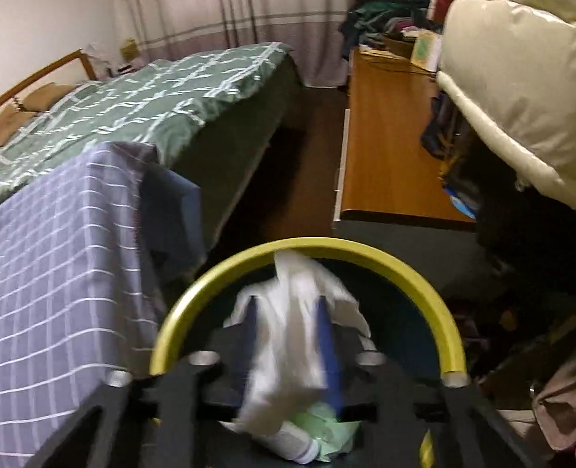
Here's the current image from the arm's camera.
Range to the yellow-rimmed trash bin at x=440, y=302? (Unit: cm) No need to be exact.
20 centimetres

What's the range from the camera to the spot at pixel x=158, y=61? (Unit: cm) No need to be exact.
177 centimetres

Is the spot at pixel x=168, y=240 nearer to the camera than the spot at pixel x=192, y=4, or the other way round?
the spot at pixel x=168, y=240

